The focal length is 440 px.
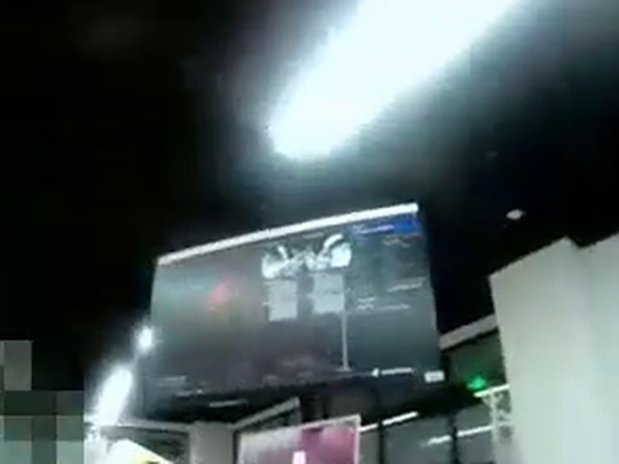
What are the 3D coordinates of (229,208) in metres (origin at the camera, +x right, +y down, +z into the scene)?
(-0.487, -0.155, 2.722)

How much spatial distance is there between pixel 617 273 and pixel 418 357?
8.523ft

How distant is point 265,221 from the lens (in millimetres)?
2816

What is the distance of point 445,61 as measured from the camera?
6.310 feet

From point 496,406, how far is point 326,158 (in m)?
1.83

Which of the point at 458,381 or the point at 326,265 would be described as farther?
the point at 458,381

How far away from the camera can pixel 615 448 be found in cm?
195.9

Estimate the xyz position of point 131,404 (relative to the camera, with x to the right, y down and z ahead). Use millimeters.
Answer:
(-2002, 1770, 4332)

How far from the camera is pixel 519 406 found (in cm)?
253.5

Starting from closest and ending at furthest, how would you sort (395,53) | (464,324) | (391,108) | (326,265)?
(326,265)
(395,53)
(391,108)
(464,324)

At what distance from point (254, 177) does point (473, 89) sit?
1264 millimetres

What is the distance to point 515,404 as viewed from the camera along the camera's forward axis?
100.85 inches

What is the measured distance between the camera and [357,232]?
86.8cm

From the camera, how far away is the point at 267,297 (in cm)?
86.1

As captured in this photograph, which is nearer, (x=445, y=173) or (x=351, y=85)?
(x=351, y=85)

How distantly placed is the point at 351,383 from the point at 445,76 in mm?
1730

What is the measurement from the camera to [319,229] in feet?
2.94

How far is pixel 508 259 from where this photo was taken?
303.8 centimetres

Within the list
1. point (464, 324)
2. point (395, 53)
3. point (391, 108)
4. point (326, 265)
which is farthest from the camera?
point (464, 324)

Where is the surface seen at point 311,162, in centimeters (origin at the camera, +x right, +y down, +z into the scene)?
(0.8, -38.9, 245.3)

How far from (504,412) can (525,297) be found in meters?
0.84

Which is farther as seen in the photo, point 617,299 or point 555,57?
point 617,299

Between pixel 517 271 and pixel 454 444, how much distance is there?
1.76 meters
